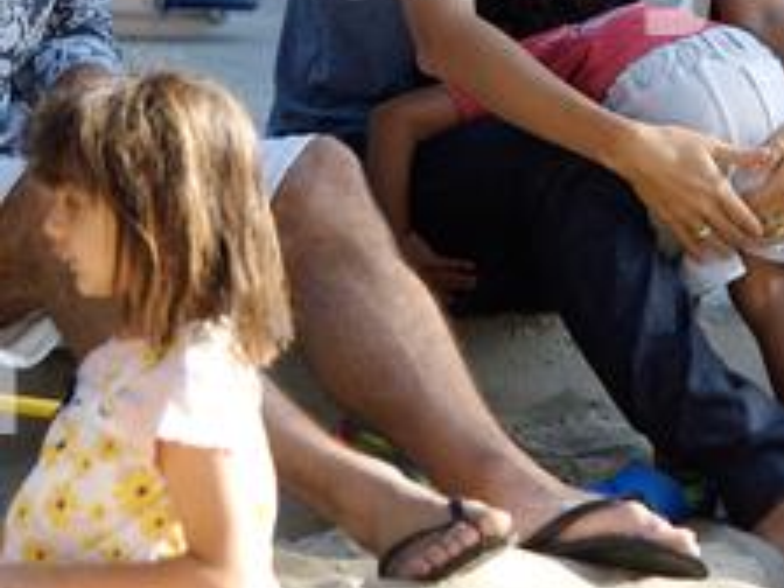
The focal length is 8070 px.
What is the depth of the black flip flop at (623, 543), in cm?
925.8
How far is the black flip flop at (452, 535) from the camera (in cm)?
906.2
